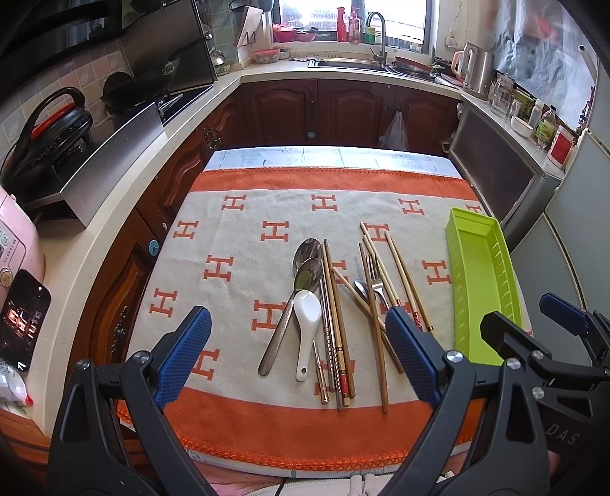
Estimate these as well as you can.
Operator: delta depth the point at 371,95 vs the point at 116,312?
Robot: The point at 371,95 sits 55.8 cm further back.
